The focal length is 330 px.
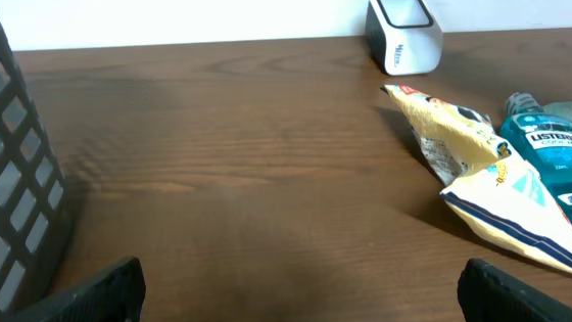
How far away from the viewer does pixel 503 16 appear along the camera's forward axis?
1.983 feet

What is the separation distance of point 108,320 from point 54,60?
1.858ft

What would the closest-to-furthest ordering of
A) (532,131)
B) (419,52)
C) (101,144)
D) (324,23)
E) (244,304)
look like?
(244,304), (532,131), (101,144), (419,52), (324,23)

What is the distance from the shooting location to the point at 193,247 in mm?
270

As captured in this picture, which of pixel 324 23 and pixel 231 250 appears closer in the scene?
pixel 231 250

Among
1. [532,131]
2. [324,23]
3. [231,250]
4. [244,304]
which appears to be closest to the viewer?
[244,304]

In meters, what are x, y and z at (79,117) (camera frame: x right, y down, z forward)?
(-0.248, -0.053, 0.405)

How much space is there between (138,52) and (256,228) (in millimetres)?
404

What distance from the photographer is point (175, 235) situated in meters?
0.28

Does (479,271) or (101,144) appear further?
(101,144)

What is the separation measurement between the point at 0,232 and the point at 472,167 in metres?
0.32

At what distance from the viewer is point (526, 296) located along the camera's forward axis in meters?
0.07

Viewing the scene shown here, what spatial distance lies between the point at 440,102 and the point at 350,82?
0.17 meters

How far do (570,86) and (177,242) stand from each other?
562 millimetres

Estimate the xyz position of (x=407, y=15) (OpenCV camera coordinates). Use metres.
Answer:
(0.174, -0.209, 0.466)

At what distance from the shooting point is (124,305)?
0.301ft

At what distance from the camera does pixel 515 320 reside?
7.0cm

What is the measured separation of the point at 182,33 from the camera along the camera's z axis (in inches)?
21.92

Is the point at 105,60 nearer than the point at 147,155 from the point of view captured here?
No

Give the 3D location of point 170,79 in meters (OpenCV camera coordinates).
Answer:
(-0.163, -0.115, 0.473)

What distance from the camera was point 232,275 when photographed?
251 millimetres

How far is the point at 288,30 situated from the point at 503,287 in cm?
56.3

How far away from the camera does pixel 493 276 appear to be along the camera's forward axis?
0.257ft
